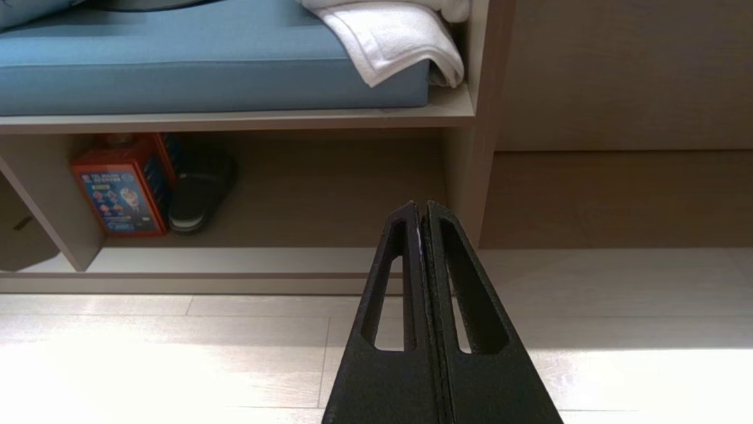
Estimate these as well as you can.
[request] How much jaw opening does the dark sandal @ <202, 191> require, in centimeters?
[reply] The estimated width of the dark sandal @ <202, 191> is 10.9 centimeters.
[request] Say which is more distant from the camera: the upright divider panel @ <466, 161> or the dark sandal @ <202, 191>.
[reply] For the upright divider panel @ <466, 161> versus the dark sandal @ <202, 191>, the deeper object is the dark sandal.
